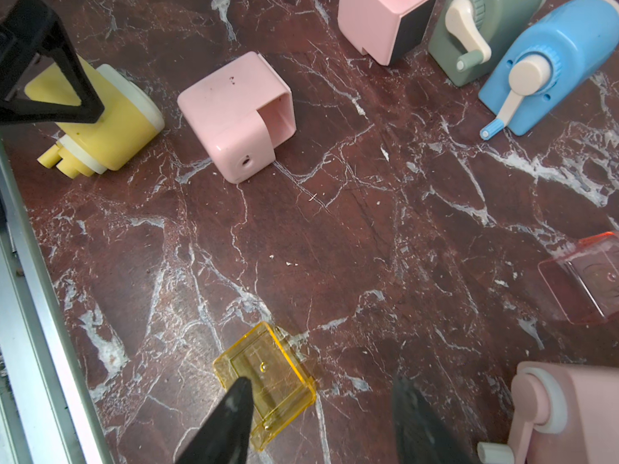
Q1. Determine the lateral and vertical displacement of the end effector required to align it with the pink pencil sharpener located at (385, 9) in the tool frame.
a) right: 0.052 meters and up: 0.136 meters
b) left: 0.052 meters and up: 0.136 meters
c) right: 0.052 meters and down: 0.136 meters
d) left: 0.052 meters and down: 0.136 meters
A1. a

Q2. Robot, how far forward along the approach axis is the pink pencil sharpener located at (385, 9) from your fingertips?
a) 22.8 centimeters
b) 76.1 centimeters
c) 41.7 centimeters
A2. a

